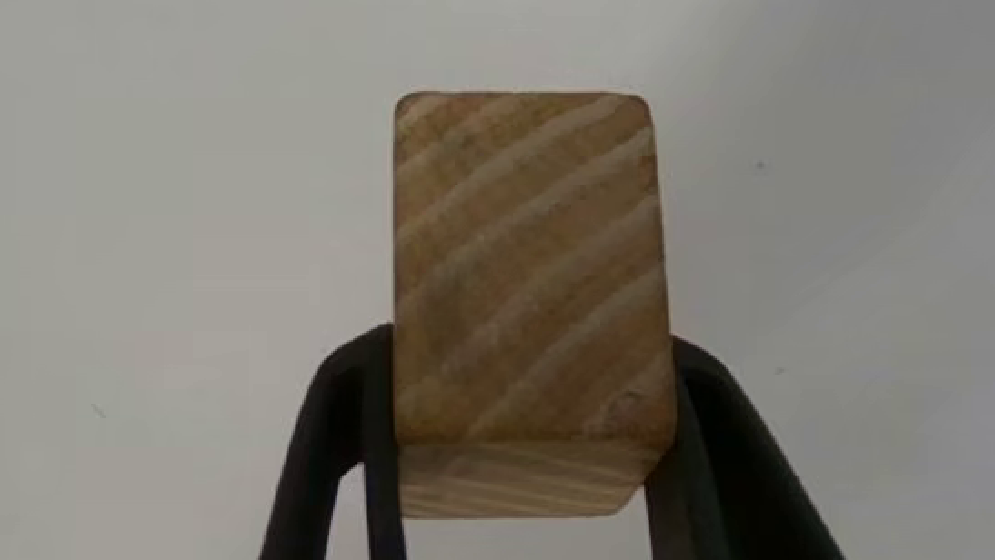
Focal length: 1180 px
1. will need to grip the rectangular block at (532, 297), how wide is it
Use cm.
roughly 2.6 cm
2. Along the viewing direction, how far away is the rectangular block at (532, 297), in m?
roughly 0.110 m
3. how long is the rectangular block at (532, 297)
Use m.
roughly 0.045 m
